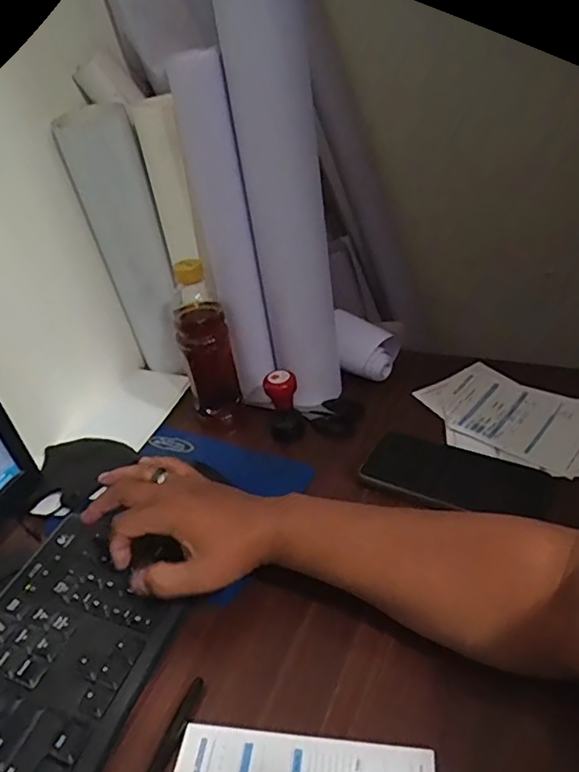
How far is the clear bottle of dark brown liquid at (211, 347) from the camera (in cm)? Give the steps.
Opposite edges: (183, 260), (222, 416)
Real size across the line of sight ~ 17.7 cm
Size in pixels = sqrt((222 - 183)**2 + (416 - 260)**2) = 161 px
Focal length ~ 580 px
Distance from the camera = focal length * real size / size in pixels = 580 * 17.7 / 161 = 63.8 cm
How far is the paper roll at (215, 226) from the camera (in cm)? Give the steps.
Opposite edges: (190, 51), (254, 404)
Real size across the line of sight ~ 37.5 cm
Size in pixels = sqrt((254 - 190)**2 + (404 - 51)**2) = 359 px
Distance from the camera = focal length * real size / size in pixels = 580 * 37.5 / 359 = 60.6 cm
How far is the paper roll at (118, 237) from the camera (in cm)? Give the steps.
Opposite edges: (78, 109), (184, 373)
Real size across the line of sight ~ 33.0 cm
Size in pixels = sqrt((184 - 78)**2 + (373 - 109)**2) = 284 px
Distance from the camera = focal length * real size / size in pixels = 580 * 33.0 / 284 = 67.4 cm
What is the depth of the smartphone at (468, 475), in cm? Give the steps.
Opposite edges: (367, 456), (548, 505)
Real size across the line of sight ~ 17.7 cm
Size in pixels = sqrt((548 - 367)**2 + (505 - 456)**2) = 188 px
Distance from the camera = focal length * real size / size in pixels = 580 * 17.7 / 188 = 54.6 cm
